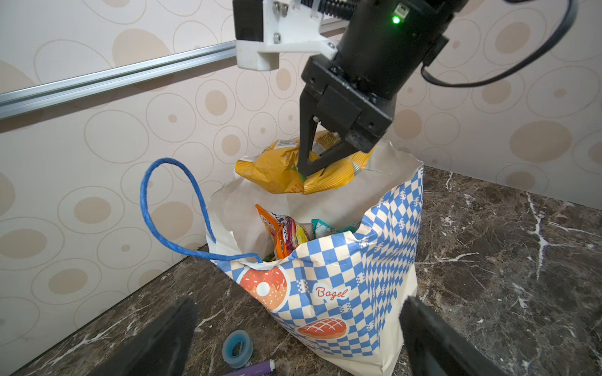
Tell me which of the point at 276,179 and the tape roll at 238,346 sits nearer to the lens.
[1] the point at 276,179 [2] the tape roll at 238,346
Answer: [1]
Give an estimate of the distance between the bag at 374,260 and the teal packet at 320,228.
[1] 19.1 inches [2] 9.6 inches [3] 38.0 inches
Answer: [2]
farther from camera: the orange packet at 280,234 than the bag at 374,260?
[1] No [2] Yes
Answer: [2]
how much further is the teal packet at 320,228 than the yellow packet at 276,169 from the cam
[1] 9.1 inches [2] 5.0 inches
Answer: [1]
